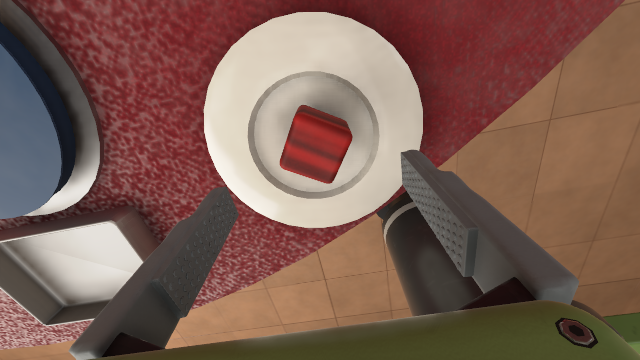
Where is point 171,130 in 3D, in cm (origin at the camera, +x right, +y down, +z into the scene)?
(-16.4, -5.5, 26.4)

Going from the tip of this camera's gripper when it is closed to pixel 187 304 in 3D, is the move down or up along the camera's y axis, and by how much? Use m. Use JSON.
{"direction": "down", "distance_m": 0.046}

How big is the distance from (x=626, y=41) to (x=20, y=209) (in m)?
1.712

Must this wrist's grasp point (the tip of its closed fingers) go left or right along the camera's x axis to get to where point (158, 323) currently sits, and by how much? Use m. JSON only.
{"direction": "left", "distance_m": 0.054}

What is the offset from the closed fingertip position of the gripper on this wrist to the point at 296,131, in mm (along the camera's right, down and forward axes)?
(-15, -41, 39)

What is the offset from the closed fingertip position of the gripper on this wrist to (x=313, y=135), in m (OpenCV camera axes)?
(-0.002, -0.038, 0.040)

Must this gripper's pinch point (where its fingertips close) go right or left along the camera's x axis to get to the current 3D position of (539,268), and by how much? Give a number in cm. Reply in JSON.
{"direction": "right", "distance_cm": 5.6}

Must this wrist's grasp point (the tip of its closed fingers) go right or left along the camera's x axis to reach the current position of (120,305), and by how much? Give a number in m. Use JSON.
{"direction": "left", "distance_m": 0.060}

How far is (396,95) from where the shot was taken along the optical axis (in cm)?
22.0

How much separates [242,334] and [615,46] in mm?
2478

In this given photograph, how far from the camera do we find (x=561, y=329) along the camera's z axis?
1.41 inches

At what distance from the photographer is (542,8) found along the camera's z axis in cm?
21.3

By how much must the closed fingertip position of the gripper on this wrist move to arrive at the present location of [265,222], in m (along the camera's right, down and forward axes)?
(-0.069, 0.053, 0.174)

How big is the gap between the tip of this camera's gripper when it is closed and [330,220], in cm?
14.6

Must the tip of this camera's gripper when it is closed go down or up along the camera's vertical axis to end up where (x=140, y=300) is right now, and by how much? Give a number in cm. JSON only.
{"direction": "down", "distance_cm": 3.7}

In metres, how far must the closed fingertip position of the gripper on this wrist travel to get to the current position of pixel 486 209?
0.089

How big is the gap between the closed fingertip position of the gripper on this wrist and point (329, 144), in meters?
0.055

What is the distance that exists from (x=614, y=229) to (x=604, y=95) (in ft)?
2.663

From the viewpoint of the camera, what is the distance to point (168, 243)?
10.2 centimetres

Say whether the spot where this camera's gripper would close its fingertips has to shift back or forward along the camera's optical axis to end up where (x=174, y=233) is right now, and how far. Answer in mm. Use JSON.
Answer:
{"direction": "back", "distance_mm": 38}
